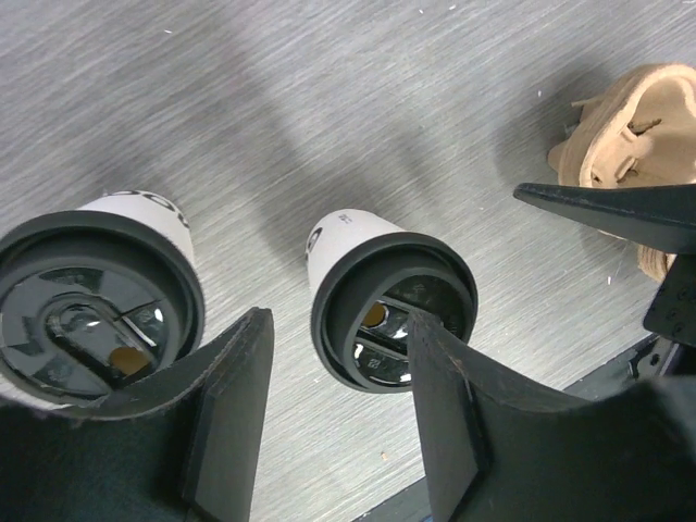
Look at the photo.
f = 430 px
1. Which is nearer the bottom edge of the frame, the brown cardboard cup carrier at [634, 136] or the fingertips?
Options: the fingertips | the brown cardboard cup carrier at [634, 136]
the fingertips
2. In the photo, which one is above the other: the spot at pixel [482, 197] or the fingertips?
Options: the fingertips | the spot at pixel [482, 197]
the spot at pixel [482, 197]
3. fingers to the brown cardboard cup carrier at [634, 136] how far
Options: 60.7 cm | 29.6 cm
29.6 cm
